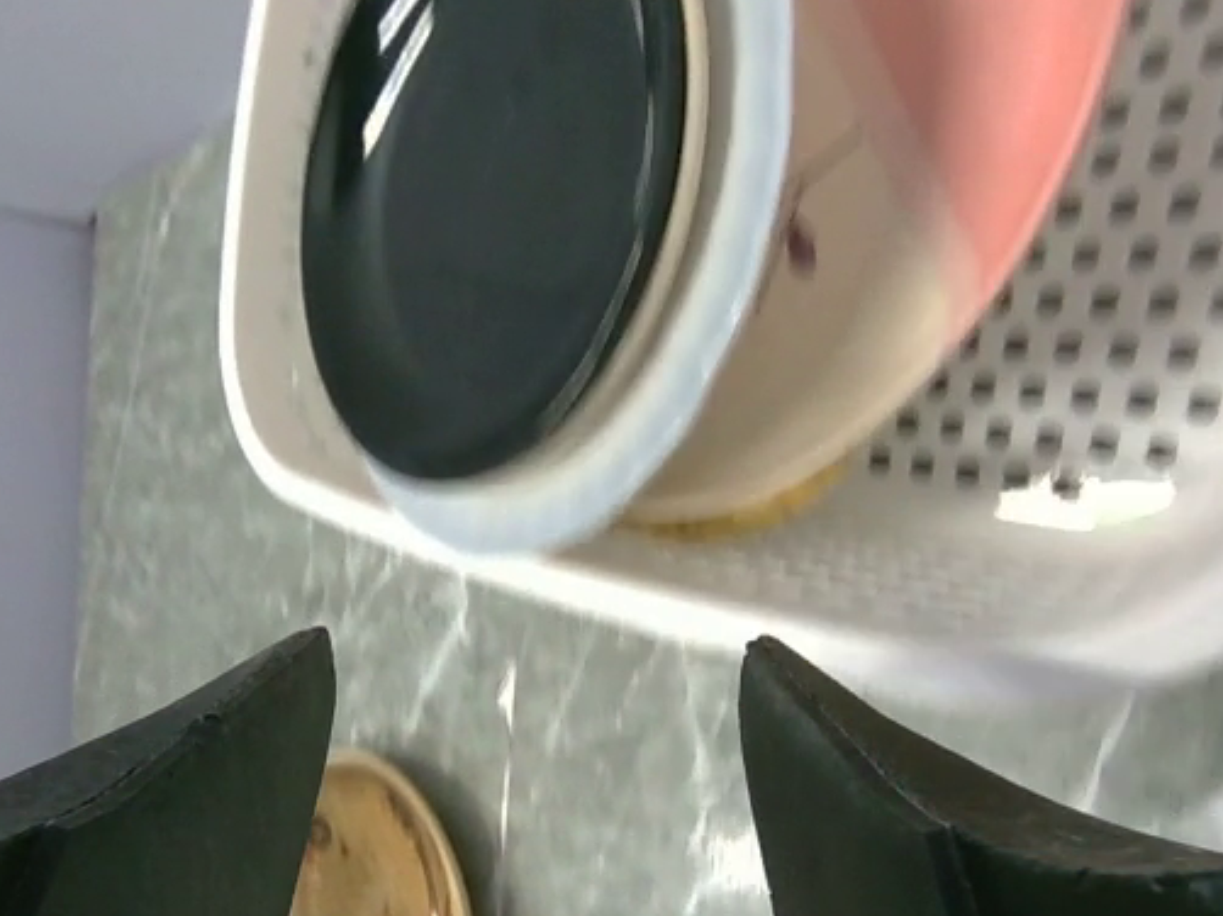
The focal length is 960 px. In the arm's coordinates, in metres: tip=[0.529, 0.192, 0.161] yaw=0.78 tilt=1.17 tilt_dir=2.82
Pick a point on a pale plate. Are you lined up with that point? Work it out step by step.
Pale plate: at (729, 264)
Spot straight below the gripper: (944, 644)
Error right in the picture ≈ 0.010 m, ignoring height (the point only appears left of the landing spot because of the viewpoint)
Error up in the picture ≈ 0.071 m
Picture right, in the arm's axes = (cos(yaw), sin(yaw)) = (cos(0.78), sin(0.78)) = (0.711, 0.703)
Picture up, in the arm's axes = (-sin(yaw), cos(yaw)) = (-0.703, 0.711)
Move = error right × picture right + error up × picture up = 0.010 × (0.711, 0.703) + 0.071 × (-0.703, 0.711) = (-0.043, 0.058) m
Target = tip + move = (0.529, 0.192) + (-0.043, 0.058) = (0.486, 0.250) m
Distance to move = √((-0.043)² + 0.058²) = 0.072 m
Lined up (within 0.02 m)? 0.072 ≥ 0.02, so no
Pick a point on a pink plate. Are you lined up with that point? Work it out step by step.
Pink plate: at (985, 105)
Spot straight below the gripper: (944, 644)
Error right in the picture ≈ 0.045 m
Error up in the picture ≈ 0.101 m
Picture right, in the arm's axes = (cos(yaw), sin(yaw)) = (cos(0.78), sin(0.78)) = (0.711, 0.703)
Picture up, in the arm's axes = (-sin(yaw), cos(yaw)) = (-0.703, 0.711)
Move = error right × picture right + error up × picture up = 0.045 × (0.711, 0.703) + 0.101 × (-0.703, 0.711) = (-0.039, 0.103) m
Target = tip + move = (0.529, 0.192) + (-0.039, 0.103) = (0.490, 0.295) m
Distance to move = √((-0.039)² + 0.103²) = 0.110 m
Lined up (within 0.02 m)? 0.110 ≥ 0.02, so no
